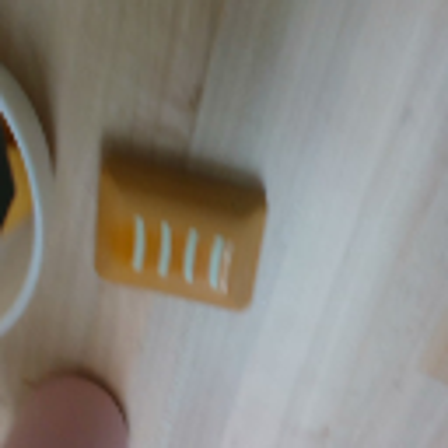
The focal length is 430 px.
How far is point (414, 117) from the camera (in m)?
0.226
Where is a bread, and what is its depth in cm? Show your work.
Location: (180, 229)
Edges: (98, 212), (258, 248)
Size in the image = sqrt((258 - 98)**2 + (248 - 212)**2) = 164 px
Physical size ~ 8.7 cm
Distance = focal length * physical size / size in the image = 430 * 8.7 / 164 = 22.8 cm
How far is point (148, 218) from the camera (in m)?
0.225
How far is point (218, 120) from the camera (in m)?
0.232
